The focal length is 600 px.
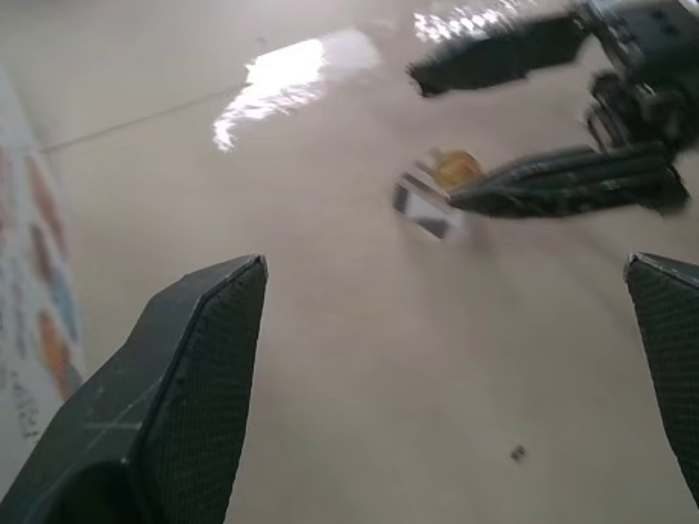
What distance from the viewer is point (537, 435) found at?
198 mm

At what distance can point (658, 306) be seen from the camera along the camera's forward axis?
9.0 centimetres

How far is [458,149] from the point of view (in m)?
0.288

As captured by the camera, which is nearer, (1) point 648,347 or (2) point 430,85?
(1) point 648,347

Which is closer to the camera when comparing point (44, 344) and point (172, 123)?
point (44, 344)

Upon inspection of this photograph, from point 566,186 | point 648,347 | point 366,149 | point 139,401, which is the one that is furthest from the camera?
point 366,149

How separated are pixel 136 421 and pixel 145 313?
0.018 m

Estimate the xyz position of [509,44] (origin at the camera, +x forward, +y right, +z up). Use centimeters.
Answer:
(25.7, 7.1, 9.6)

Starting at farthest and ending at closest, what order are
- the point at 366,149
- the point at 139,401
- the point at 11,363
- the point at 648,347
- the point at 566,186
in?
the point at 366,149 > the point at 566,186 > the point at 11,363 > the point at 648,347 > the point at 139,401

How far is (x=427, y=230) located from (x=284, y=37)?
0.174 m

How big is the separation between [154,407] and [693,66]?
22.2cm

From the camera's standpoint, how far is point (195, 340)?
0.234 ft

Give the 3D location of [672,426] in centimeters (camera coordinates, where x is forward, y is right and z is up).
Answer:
(8.4, 4.7, -2.4)

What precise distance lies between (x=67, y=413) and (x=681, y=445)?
0.078m

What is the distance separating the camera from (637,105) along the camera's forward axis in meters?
0.217

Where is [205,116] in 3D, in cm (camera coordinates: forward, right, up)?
(31.5, -7.5, 7.6)

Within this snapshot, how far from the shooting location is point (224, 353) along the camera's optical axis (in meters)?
0.080

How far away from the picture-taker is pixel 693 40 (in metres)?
0.202

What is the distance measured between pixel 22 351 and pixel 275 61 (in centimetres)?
23.9

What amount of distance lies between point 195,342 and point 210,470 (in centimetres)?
1.6

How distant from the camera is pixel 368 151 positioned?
0.292 meters

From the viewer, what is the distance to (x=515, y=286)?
23.6cm

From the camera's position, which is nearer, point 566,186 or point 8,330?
point 8,330
